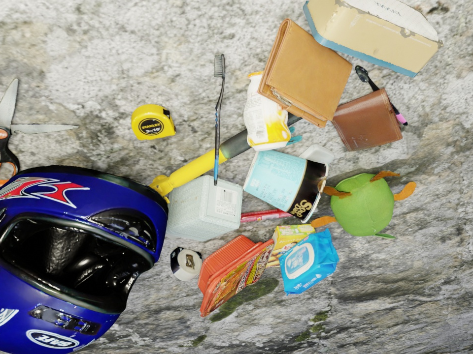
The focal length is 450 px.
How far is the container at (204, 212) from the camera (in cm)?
77.2
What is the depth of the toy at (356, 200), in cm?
90.5
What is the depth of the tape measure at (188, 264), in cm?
96.8
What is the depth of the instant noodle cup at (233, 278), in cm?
96.9
